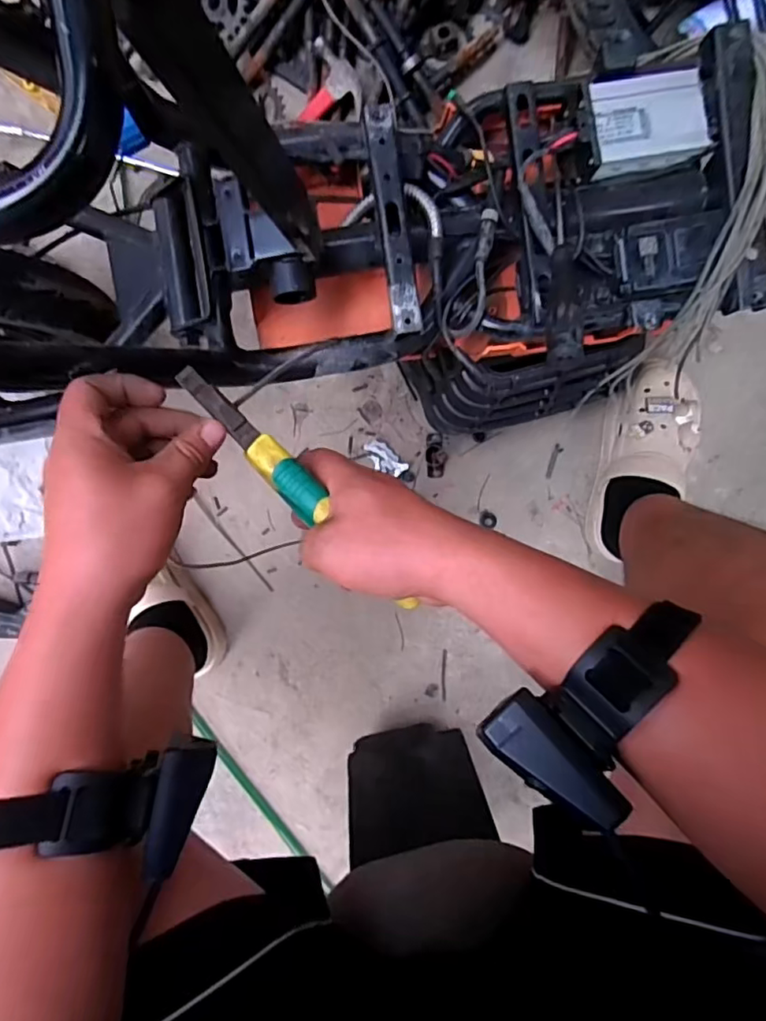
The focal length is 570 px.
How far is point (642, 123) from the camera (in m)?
0.486
